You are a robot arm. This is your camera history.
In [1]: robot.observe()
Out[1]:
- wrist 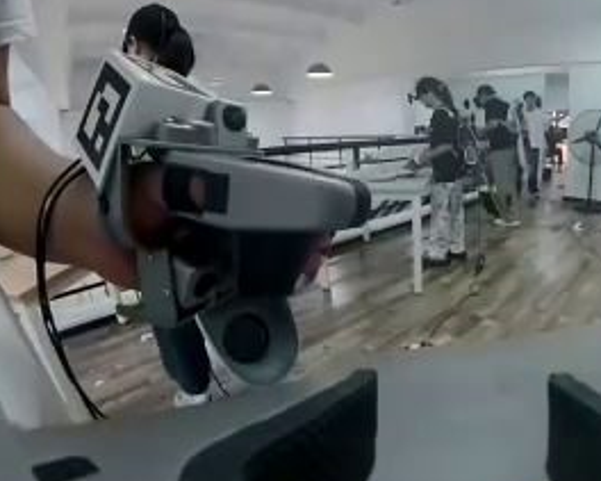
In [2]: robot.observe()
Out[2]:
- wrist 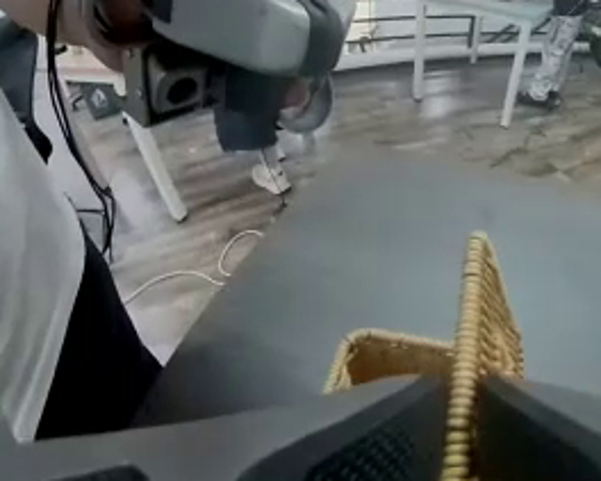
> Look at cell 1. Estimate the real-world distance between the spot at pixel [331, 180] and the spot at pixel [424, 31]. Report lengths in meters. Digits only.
6.01
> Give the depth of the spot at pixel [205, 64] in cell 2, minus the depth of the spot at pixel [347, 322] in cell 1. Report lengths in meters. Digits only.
-2.00
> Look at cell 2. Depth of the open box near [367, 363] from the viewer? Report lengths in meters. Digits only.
0.26
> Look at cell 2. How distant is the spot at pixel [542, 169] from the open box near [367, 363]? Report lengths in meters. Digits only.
1.89
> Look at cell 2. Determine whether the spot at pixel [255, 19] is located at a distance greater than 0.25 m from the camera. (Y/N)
N.
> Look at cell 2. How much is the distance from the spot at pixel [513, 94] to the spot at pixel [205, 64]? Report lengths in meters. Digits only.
2.21
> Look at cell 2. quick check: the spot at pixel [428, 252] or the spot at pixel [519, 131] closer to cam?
spot at pixel [428, 252]
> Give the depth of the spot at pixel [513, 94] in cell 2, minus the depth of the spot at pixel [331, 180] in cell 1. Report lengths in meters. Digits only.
1.58
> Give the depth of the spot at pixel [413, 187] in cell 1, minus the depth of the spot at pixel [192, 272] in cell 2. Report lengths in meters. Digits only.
0.66
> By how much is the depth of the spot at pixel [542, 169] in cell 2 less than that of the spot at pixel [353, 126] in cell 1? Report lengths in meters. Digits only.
3.73
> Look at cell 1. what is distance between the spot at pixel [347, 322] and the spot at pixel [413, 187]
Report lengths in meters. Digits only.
0.98
